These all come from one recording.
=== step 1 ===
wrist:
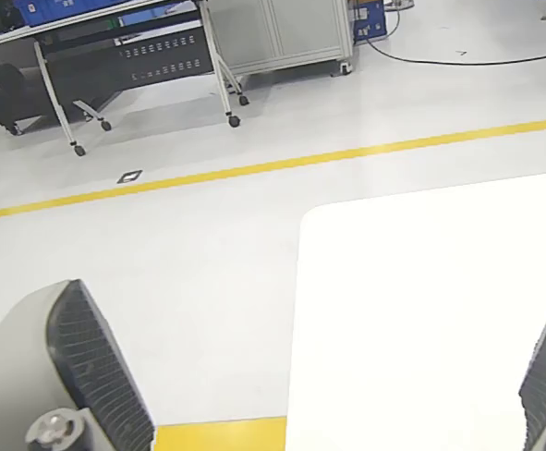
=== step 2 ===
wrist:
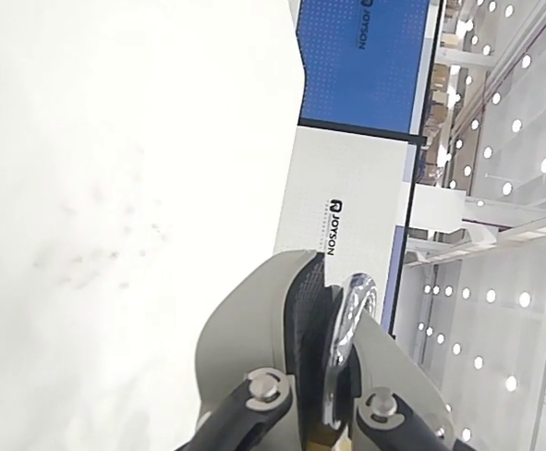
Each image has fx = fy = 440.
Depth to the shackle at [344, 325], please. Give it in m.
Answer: Maybe 0.11m.
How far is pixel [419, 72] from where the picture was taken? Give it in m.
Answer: Its depth is about 2.88m.
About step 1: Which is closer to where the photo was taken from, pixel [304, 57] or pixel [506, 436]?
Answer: Pixel [506, 436].
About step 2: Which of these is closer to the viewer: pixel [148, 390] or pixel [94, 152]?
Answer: Pixel [94, 152] is the nearer one.
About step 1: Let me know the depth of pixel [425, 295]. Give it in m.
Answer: About 0.37m.
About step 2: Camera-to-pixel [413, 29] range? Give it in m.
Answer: Close to 2.90m.
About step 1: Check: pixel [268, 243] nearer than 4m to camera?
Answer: Yes
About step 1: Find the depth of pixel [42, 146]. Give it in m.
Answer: I'd say 3.35m.
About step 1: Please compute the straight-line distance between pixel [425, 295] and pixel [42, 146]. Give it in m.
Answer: It comes to 3.48m.
